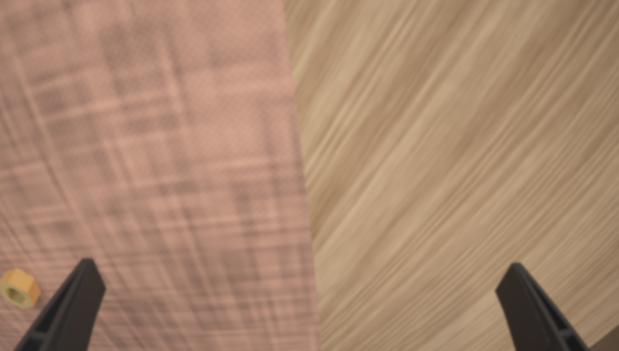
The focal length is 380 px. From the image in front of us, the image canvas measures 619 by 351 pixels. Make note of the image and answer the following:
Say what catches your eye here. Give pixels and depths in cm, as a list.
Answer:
- nut (21, 285): 11.8 cm

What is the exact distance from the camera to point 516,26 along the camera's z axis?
0.084 meters

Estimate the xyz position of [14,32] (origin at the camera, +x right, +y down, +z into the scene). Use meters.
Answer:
(-0.075, -0.040, 0.074)

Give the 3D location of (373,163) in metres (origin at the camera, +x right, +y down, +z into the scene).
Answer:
(0.018, -0.003, 0.105)

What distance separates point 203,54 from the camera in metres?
0.085

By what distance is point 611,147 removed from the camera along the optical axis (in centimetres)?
10.6

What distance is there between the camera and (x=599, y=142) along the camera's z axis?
0.104 m

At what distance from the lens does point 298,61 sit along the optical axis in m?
0.088

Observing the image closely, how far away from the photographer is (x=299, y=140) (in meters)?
0.099

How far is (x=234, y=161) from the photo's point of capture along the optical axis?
0.102 meters

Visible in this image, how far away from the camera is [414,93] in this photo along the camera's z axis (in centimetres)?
9.4

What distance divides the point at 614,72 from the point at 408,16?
0.236 ft
